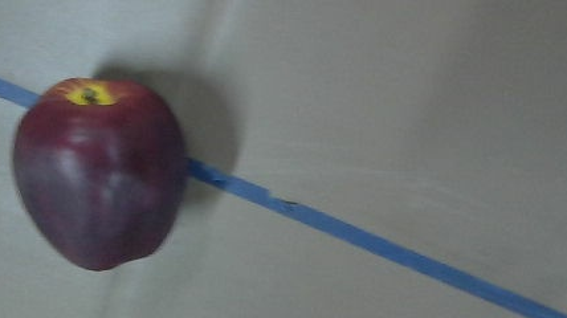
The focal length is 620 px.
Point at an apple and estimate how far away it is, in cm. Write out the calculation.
Position in the image: (98, 154)
Edge pixels: (99, 80), (99, 269)
Size in the image = 269 - 80 = 189 px
Physical size ≈ 8.5 cm
Distance = focal length × physical size / size in the image = 620 × 8.5 / 189 = 27.9 cm
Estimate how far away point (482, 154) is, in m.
0.28
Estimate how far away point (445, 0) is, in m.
0.27
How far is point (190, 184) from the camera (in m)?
0.32
